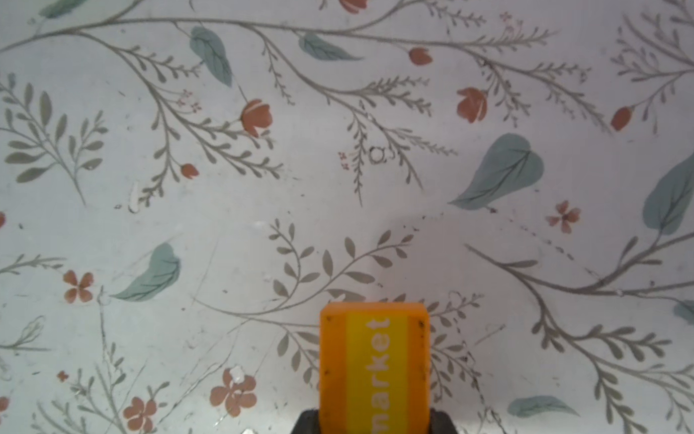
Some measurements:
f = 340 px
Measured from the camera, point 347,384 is 0.080 meters away.
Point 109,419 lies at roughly 0.129 meters from the camera.
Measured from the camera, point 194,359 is 0.126 meters away.
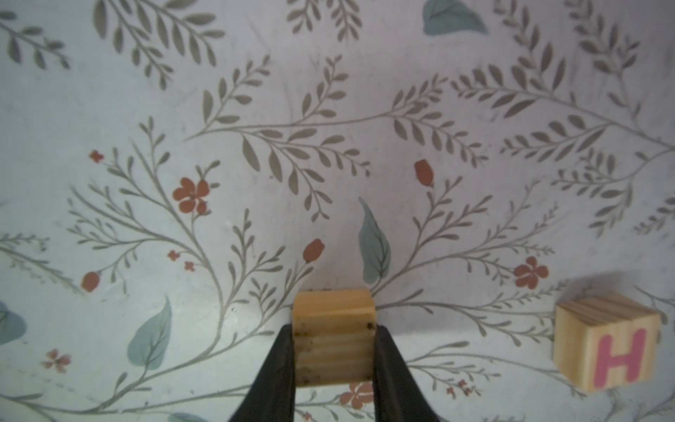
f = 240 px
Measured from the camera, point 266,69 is 0.078 meters away.
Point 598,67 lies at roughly 0.085 meters from the camera.
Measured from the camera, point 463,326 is 0.103 meters away.
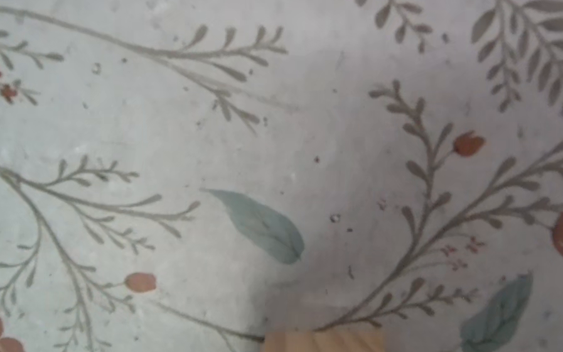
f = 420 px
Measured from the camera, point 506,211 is 0.093 meters away.
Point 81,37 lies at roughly 0.101 meters from the camera.
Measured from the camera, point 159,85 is 0.101 meters away.
